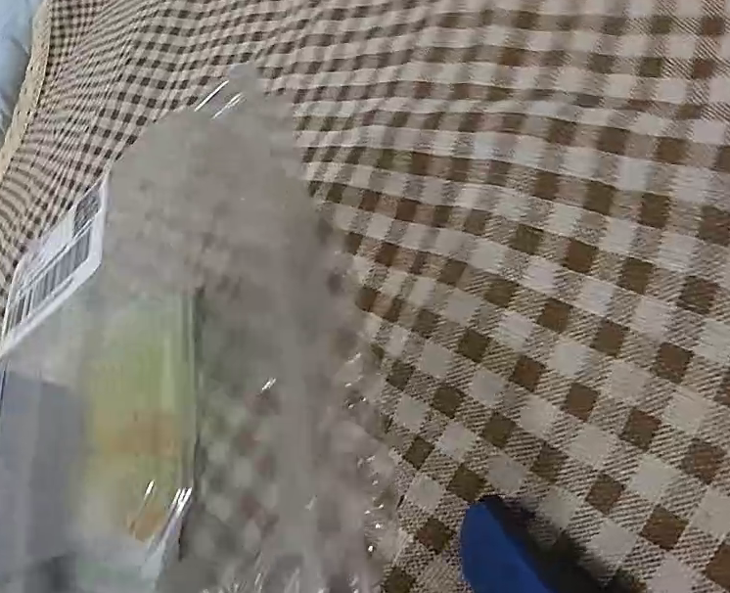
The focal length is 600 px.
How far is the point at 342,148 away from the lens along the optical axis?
196mm

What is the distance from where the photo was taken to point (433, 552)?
12.5 centimetres

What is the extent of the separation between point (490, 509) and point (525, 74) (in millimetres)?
112

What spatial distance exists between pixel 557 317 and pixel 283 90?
15.6 cm

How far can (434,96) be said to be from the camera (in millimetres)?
176

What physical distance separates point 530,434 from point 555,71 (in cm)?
9.2

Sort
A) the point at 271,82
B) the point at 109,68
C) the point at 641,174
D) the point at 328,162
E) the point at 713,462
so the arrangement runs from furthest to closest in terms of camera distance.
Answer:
the point at 109,68 > the point at 271,82 > the point at 328,162 > the point at 641,174 > the point at 713,462

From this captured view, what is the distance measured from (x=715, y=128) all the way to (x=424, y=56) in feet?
0.325

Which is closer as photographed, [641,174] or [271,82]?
[641,174]

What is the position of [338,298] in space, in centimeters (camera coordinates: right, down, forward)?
(-0.8, 0.1, 17.3)

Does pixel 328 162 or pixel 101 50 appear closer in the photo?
pixel 328 162

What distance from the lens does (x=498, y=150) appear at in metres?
0.154

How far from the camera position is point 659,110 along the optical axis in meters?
0.125

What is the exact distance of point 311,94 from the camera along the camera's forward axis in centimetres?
21.9

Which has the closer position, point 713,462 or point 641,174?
point 713,462

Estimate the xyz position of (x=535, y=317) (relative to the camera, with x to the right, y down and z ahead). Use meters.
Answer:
(0.038, 0.004, 0.131)

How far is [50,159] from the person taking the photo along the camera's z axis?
0.456m

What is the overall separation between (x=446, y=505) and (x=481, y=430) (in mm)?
18

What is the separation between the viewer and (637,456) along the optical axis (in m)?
0.105

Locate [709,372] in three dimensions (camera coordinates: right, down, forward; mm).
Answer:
(67, 12, 102)

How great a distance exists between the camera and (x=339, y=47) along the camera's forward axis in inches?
8.59

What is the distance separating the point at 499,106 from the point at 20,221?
1.555ft

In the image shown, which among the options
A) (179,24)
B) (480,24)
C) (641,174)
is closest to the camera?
(641,174)
